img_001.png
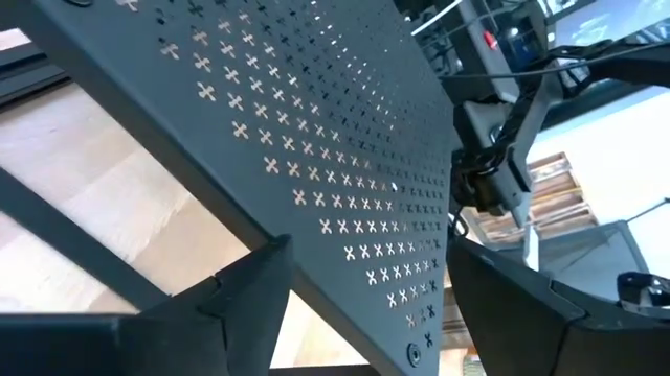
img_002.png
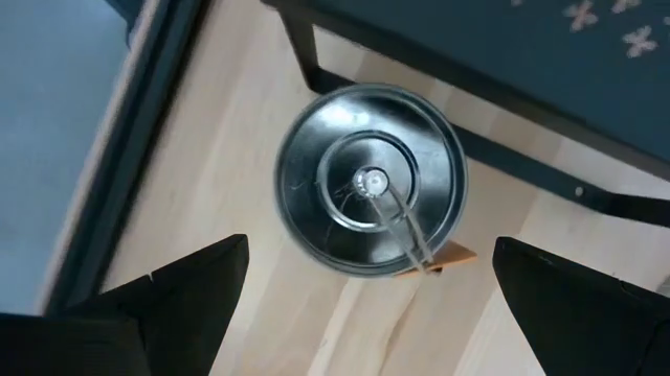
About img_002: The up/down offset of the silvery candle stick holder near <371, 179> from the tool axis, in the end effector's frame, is 15 mm up.
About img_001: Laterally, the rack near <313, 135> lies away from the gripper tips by 21 mm to the left.
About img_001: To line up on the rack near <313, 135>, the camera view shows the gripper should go up.
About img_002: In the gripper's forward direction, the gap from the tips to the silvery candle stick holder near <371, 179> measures 26 mm.
